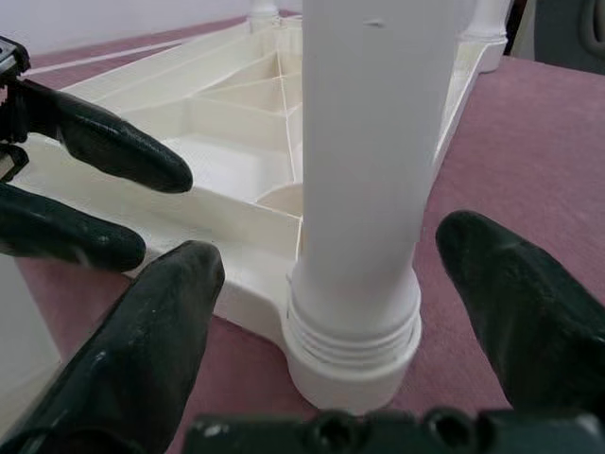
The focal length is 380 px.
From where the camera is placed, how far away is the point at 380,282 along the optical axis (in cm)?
10.8

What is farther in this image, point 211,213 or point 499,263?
point 211,213

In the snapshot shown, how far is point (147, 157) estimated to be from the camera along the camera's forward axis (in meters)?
0.174

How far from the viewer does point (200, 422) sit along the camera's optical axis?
0.051 meters

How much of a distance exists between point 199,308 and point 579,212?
0.281m

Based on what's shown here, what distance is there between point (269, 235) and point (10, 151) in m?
0.133

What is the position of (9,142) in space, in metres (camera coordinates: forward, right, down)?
(0.183, -0.141, -0.039)

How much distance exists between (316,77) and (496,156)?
11.63 inches

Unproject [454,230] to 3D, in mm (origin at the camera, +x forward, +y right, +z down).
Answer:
(94, 37, 2)

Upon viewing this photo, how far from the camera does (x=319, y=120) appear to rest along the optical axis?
89mm

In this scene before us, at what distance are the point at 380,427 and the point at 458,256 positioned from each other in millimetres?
53

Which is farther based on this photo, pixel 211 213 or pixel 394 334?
pixel 211 213

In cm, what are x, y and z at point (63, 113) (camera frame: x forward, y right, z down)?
(17.5, -11.0, -5.0)

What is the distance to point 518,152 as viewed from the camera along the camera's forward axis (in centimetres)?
33.9

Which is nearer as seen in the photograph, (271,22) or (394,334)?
(394,334)

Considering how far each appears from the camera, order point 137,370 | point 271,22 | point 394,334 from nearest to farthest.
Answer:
point 137,370, point 394,334, point 271,22

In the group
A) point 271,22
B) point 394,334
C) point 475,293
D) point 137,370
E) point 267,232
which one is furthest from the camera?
point 271,22

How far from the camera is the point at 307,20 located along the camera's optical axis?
8.1 centimetres

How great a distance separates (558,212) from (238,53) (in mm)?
331

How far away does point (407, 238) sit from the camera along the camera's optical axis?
10.6 cm

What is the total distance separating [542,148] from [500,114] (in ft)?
0.293

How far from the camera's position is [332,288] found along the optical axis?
11.0 centimetres

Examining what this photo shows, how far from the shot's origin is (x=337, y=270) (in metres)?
0.107
